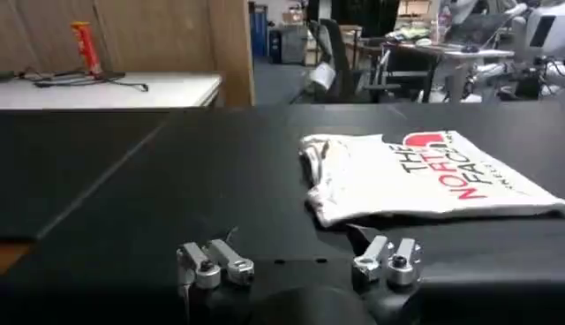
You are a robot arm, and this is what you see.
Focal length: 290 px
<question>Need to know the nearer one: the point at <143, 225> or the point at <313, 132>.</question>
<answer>point at <143, 225></answer>
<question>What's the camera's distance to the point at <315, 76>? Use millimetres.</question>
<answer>3674</answer>
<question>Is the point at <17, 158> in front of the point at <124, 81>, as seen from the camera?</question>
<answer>Yep</answer>
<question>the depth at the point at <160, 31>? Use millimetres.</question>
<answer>1391</answer>
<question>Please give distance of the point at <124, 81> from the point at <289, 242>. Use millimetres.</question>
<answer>1190</answer>
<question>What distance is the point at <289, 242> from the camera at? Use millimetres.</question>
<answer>319</answer>
